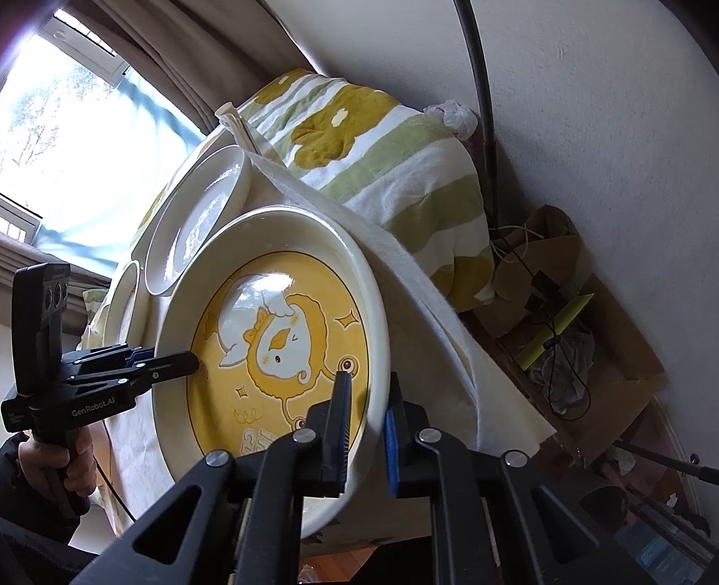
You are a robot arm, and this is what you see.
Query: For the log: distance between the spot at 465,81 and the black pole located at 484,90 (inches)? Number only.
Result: 11.1
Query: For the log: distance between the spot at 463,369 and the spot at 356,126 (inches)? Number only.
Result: 21.7
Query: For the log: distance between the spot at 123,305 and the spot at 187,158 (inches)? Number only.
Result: 34.3
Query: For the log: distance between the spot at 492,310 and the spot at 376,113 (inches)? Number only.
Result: 20.8
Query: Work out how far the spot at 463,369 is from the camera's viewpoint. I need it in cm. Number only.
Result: 12.0
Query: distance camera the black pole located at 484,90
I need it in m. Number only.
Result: 0.246
